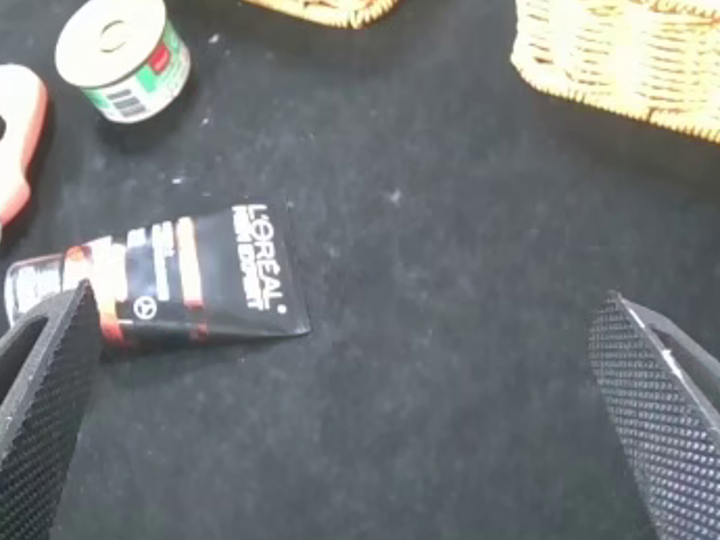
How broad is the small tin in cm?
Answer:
7.3
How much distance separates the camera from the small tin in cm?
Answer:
35.0
